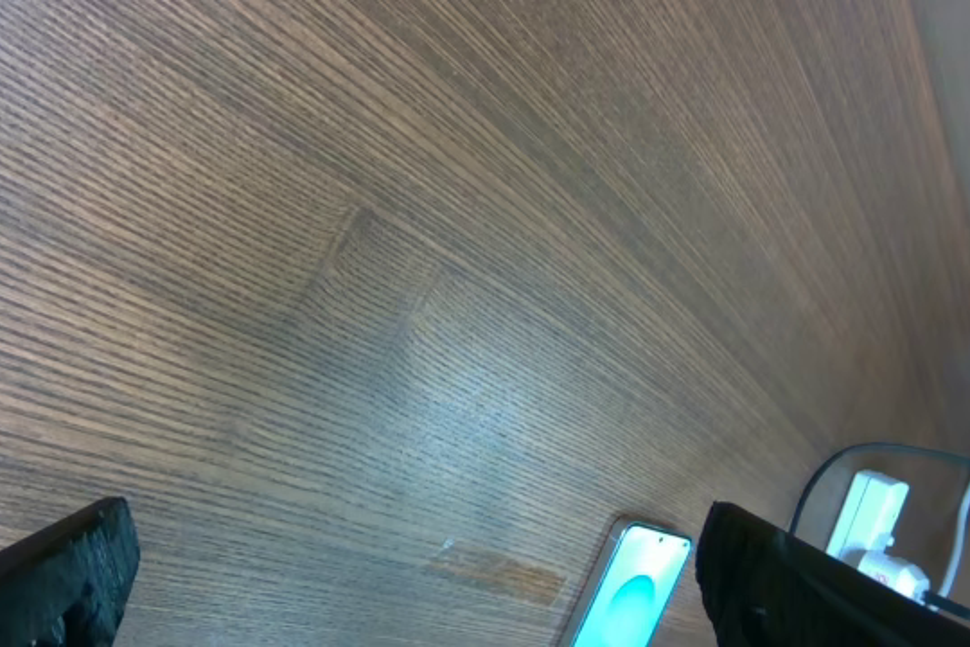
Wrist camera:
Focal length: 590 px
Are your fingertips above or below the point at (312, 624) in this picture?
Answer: Above.
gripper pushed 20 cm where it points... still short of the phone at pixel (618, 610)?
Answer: No.
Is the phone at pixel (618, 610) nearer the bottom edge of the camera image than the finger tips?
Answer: Yes.
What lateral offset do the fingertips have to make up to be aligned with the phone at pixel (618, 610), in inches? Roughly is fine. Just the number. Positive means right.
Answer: +4
